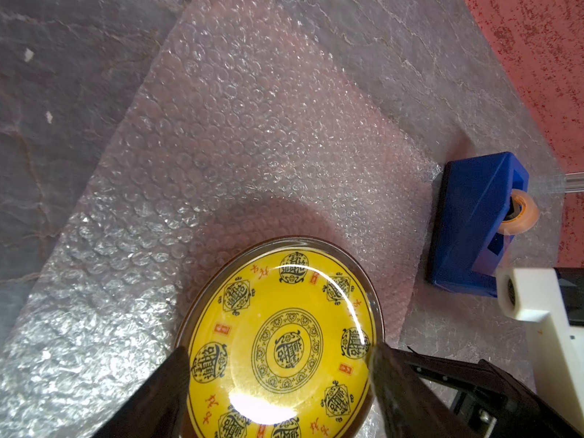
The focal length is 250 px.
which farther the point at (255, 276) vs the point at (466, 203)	The point at (466, 203).
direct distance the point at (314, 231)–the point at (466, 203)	20.4 centimeters.
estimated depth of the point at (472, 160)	30.6 centimeters.
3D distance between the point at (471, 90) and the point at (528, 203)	18.9 centimeters.
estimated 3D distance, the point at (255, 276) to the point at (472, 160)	30.0 centimeters.
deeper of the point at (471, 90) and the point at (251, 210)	The point at (471, 90).
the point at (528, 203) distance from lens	27.3 centimeters.
